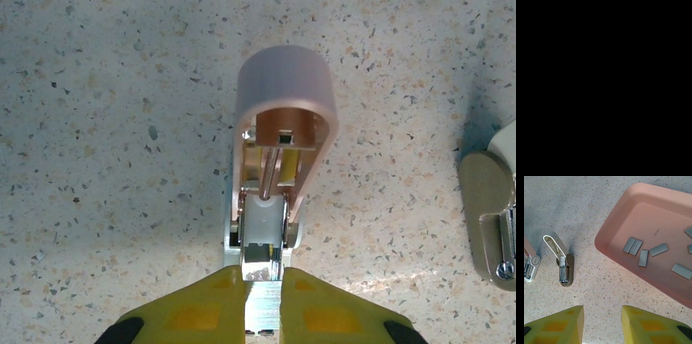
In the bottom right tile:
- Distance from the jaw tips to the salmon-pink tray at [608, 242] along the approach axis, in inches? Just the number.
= 7.0
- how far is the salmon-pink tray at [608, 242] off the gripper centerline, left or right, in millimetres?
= 14 to the right
